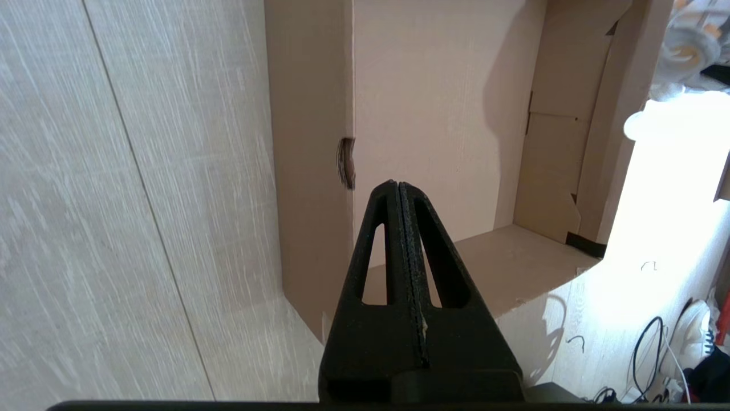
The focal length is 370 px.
| closest between the shoe at column 693, row 338 and the box at column 462, row 97 | The box |
| longest extent of the shoe at column 693, row 338 | 211 mm |
